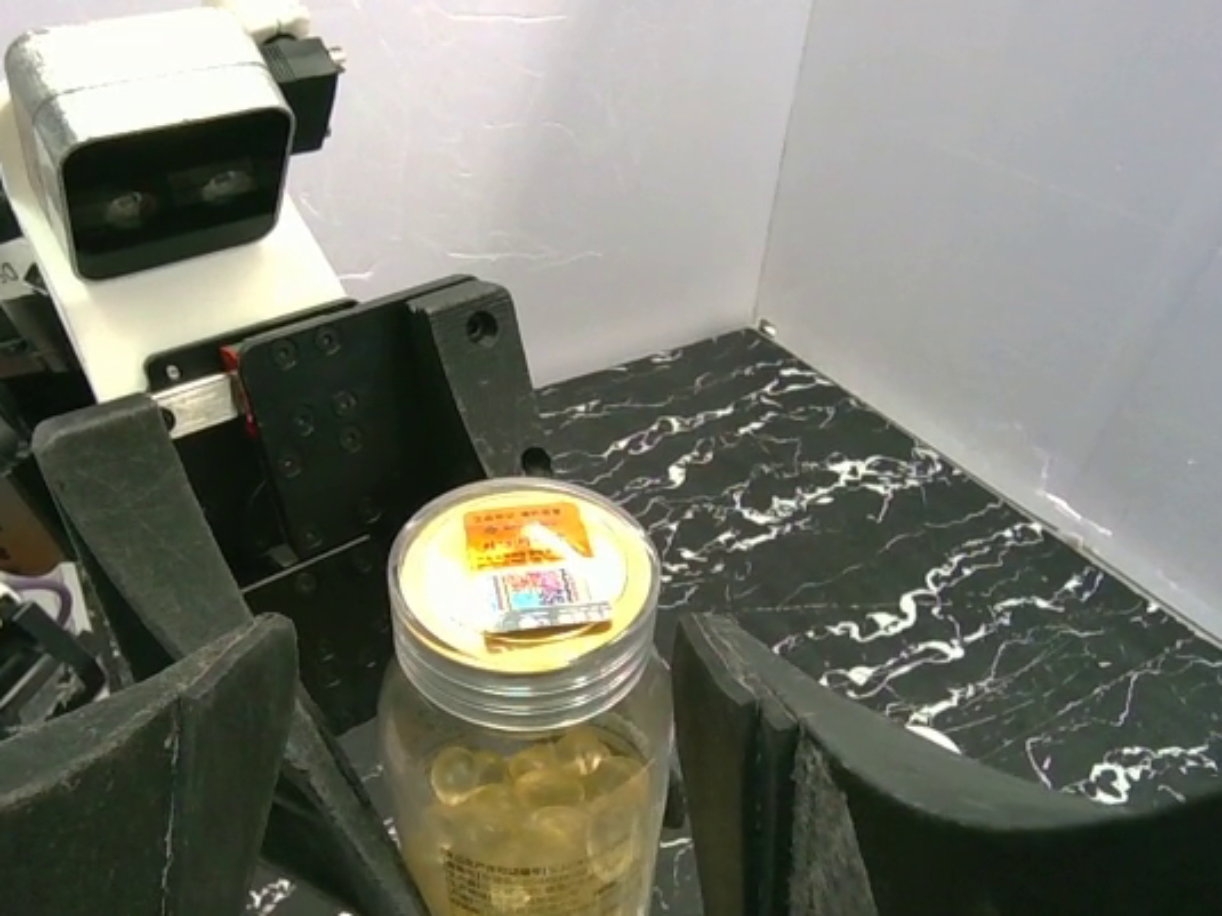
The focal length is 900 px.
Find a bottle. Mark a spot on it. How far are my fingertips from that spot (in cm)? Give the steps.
Where the fingertips would meet: pixel (482, 630), depth ≈ 14.9 cm
Bottle: pixel (526, 690), depth ≈ 12.0 cm
Ahead = object depth − fingertip depth = 12.0 − 14.9 = -2.9 cm
Right of the fingertips ≈ 0.7 cm
Down from the fingertips ≈ 0.5 cm
Distance = √(ahead² + right² + down²) = √((-2.9)² + 0.7² + 0.5²) = 3.0 cm
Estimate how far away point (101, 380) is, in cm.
18.0
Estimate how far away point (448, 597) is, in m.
0.127
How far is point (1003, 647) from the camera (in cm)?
64.1
